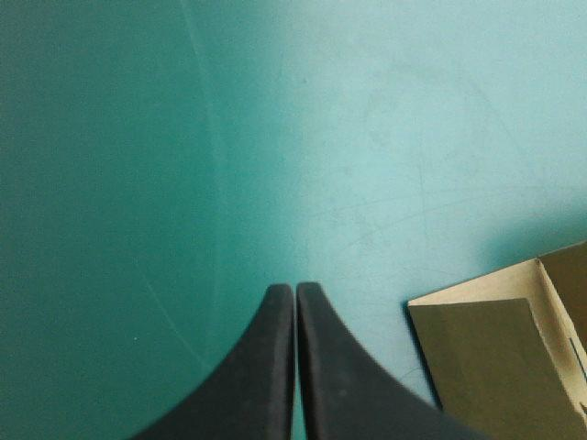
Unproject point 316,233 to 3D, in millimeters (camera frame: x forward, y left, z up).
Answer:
(338, -20, -27)

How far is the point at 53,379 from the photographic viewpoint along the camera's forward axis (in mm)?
321

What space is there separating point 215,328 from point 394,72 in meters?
0.24

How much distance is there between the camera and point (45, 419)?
316mm

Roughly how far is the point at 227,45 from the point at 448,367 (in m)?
0.29

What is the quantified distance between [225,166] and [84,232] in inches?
4.49

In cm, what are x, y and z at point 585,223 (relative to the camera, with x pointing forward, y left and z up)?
(33.9, -21.8, -1.9)

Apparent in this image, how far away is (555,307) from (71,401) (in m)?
0.34

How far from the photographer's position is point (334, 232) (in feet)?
1.11

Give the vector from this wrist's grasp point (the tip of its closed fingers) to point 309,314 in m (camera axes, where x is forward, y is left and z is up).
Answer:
(-0.023, -0.003, 0.006)

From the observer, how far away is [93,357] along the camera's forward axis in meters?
0.32

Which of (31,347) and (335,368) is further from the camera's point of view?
(31,347)

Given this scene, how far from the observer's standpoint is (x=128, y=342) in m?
0.33

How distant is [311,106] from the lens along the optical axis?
1.169 feet

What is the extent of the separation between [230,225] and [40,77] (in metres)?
0.19

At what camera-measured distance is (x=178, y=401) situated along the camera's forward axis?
31.7cm

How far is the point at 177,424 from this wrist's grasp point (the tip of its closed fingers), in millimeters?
61

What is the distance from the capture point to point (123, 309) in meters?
0.33

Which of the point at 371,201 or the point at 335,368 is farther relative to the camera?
the point at 371,201

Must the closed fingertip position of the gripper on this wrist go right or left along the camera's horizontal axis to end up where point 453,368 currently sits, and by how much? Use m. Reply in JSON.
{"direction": "right", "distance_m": 0.102}

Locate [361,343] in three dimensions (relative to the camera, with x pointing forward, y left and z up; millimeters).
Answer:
(324, -51, -104)

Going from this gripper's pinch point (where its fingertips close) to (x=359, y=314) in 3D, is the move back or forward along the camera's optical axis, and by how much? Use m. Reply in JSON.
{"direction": "forward", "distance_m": 0.207}

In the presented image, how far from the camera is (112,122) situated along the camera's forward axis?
355 mm

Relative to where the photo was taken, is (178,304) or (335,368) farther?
(178,304)

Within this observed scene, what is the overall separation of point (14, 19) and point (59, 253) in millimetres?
195
